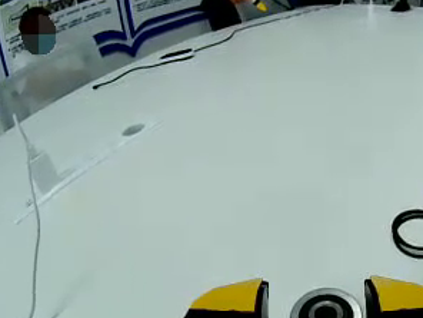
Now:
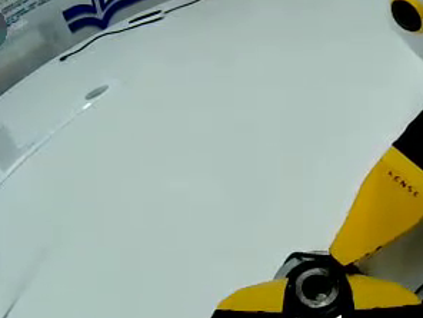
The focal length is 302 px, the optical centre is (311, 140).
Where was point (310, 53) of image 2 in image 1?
[336, 106]
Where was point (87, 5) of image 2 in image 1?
[118, 31]
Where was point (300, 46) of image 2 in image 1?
[327, 98]
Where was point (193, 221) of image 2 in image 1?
[232, 258]
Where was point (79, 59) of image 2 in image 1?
[113, 90]
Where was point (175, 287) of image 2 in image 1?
hidden
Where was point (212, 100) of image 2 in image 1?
[246, 149]
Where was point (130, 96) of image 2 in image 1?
[168, 136]
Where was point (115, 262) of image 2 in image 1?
[160, 288]
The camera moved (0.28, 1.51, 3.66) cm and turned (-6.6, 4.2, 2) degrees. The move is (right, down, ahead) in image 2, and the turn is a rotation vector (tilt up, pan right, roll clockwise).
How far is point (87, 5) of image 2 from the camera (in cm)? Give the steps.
Match in image 1: (118, 31)
Lens distortion: too large to triangulate
Depth ≈ 155.1 cm
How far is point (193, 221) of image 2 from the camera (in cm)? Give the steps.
Match in image 1: (232, 258)
Lens distortion: too large to triangulate
Depth ≈ 17.9 cm
